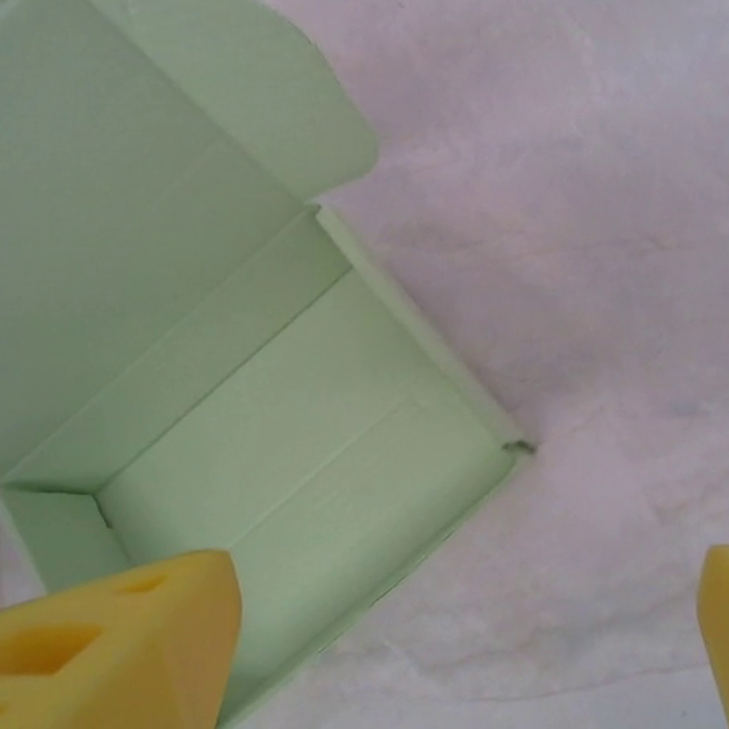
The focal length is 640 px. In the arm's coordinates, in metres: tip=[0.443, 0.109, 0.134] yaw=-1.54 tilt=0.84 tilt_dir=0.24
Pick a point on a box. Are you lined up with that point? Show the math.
Box: pixel (251, 436)
Where the gripper would land if lowered vertically: (554, 580)
Gap right in the picture ≈ -0.112 m
Gap up in the picture ≈ 0.052 m
Picture right, in the arm's axes = (cos(yaw), sin(yaw)) = (cos(-1.54), sin(-1.54)) = (0.031, -1.000)
Picture up, in the arm's axes = (-sin(yaw), cos(yaw)) = (1.000, 0.031)
Move = gap right × picture right + gap up × picture up = -0.112 × (0.031, -1.000) + 0.052 × (1.000, 0.031) = (0.049, 0.114) m
Target = tip + move = (0.443, 0.109) + (0.049, 0.114) = (0.492, 0.223) m
Distance to move = √(0.049² + 0.114²) = 0.124 m
Lined up (within 0.02 m)? 0.124 ≥ 0.02, so no
